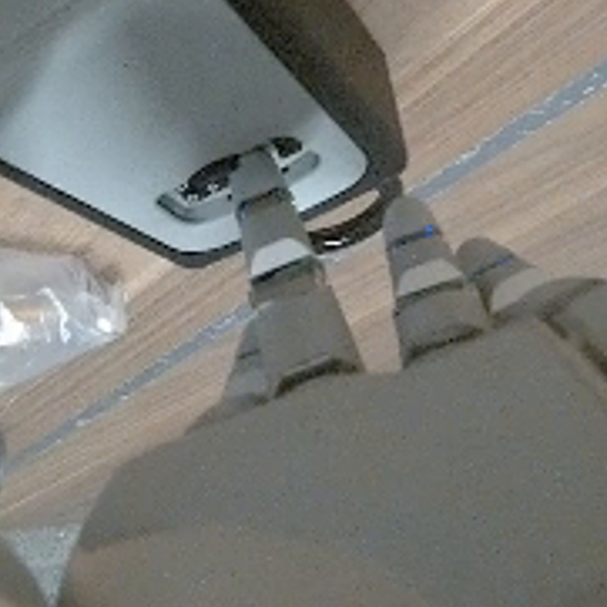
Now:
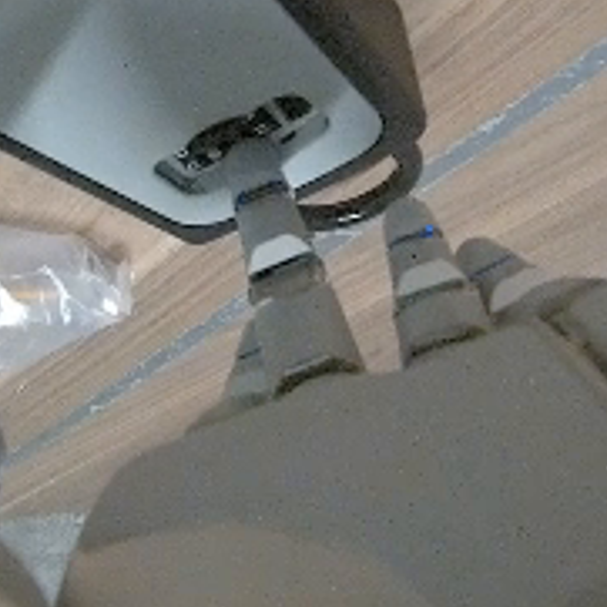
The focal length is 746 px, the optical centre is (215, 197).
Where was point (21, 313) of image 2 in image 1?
[22, 332]
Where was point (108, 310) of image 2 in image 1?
[104, 328]
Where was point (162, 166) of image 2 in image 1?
[163, 198]
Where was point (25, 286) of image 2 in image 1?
[26, 306]
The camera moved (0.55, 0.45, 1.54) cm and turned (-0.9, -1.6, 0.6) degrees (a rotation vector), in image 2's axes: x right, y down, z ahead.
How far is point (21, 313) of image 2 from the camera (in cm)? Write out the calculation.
Match in image 1: (22, 332)
Lens distortion: small, but non-square pixels can throw off triangulation
Estimated depth ~ 27.1 cm
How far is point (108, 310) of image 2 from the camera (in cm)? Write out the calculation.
Match in image 1: (104, 328)
Lens distortion: small, but non-square pixels can throw off triangulation
Estimated depth ~ 30.0 cm
